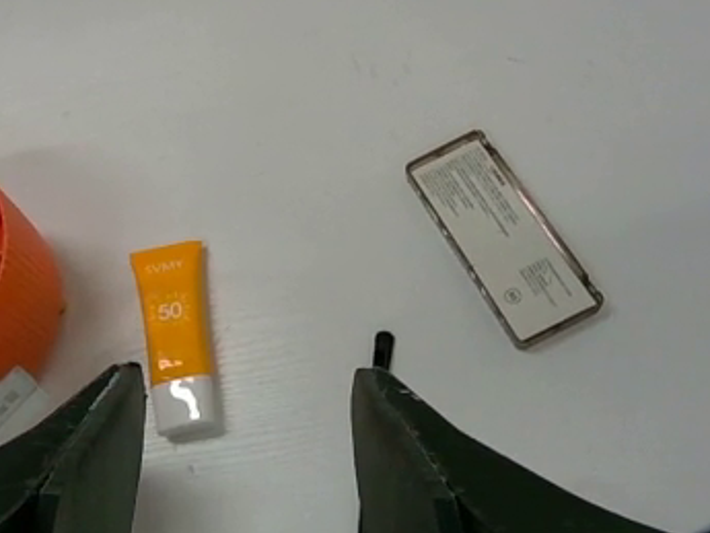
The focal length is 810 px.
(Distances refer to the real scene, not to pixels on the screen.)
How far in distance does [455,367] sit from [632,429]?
0.092 meters

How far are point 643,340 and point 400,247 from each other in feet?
0.453

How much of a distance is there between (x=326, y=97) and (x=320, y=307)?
0.146 m

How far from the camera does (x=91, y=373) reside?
46.6cm

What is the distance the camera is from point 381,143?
51.1 centimetres

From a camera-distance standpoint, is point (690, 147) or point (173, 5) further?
point (173, 5)

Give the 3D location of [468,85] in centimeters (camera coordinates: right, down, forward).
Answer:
(6.9, -11.4, 52.3)

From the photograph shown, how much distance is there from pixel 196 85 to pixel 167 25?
61mm

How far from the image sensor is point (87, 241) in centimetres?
50.2

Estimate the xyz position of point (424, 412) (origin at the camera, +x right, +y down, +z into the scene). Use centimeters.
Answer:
(1.0, 2.1, 11.7)

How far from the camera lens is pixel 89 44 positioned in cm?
57.0

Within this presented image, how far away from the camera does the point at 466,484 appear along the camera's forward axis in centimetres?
9.0

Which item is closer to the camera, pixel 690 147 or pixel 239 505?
pixel 239 505

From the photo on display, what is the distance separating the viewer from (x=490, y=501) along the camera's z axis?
0.085 m

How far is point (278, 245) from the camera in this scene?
48.9 centimetres

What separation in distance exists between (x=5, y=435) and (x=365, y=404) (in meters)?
0.275

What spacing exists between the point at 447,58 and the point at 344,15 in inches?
3.12

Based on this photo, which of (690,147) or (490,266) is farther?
(690,147)

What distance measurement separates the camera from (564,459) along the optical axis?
42.5 centimetres

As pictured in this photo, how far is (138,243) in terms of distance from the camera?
499 mm

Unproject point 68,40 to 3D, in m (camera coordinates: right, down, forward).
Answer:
(-0.210, -0.166, 0.573)

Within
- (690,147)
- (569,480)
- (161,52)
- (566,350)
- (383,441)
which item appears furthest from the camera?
(161,52)

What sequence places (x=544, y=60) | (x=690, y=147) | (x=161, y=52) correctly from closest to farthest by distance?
(x=690, y=147) < (x=544, y=60) < (x=161, y=52)
